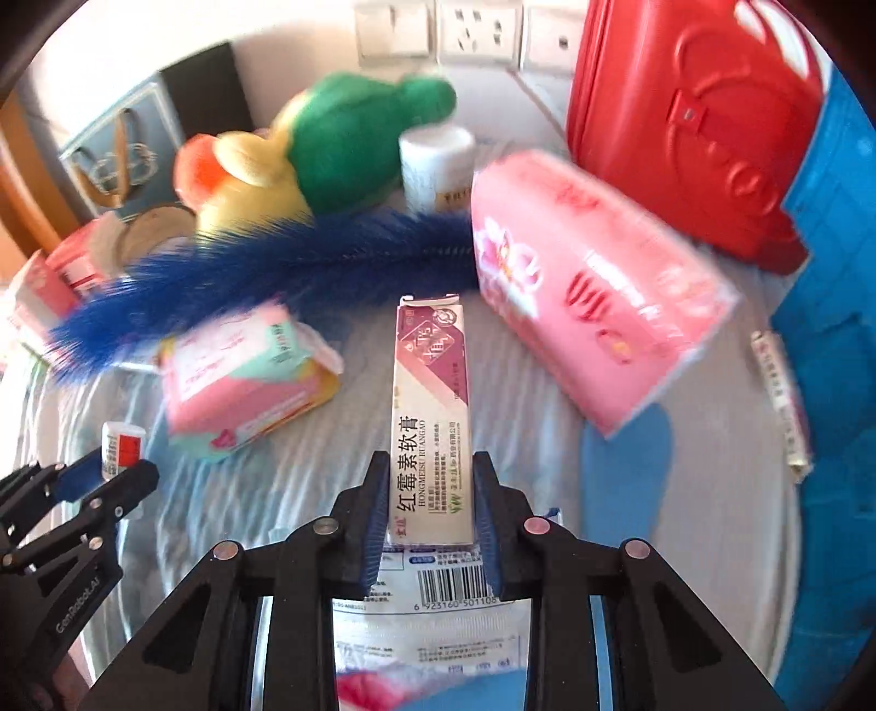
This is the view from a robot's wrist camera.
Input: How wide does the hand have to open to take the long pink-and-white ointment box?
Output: 2.7 cm
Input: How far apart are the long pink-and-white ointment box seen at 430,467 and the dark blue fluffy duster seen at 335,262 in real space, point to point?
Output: 11.9 cm
